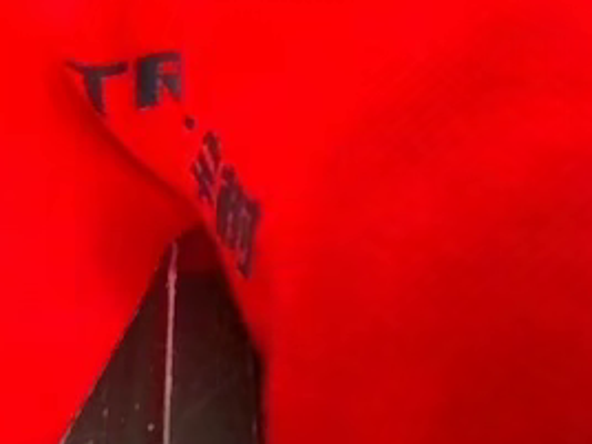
Q1. What depth would a depth sensor at the camera report for the spot at pixel (270, 217)?
A1. Around 6.6 cm

Q2. What's the depth to the spot at pixel (151, 328)?
A2. Around 7.2 cm

Q3. Work out how far the spot at pixel (78, 49) is from the camera's viewpoint.
A3. Around 8.4 cm

Q4. If I'm looking through this camera, how far away is the spot at pixel (129, 215)?
A4. Around 9.5 cm

Q5. In this picture, how far from the camera is the spot at pixel (54, 228)?
A5. Around 9.6 cm

Q6. how far the spot at pixel (129, 215) from the spot at pixel (54, 228)
A6. Around 0.9 cm

Q7. What's the length of the vector from the spot at pixel (78, 49) to the spot at pixel (270, 217)?
A7. Around 3.2 cm

Q8. Estimate, in the real 3D scene, the distance from the spot at pixel (151, 328) to the spot at pixel (166, 168).
A8. Around 1.8 cm

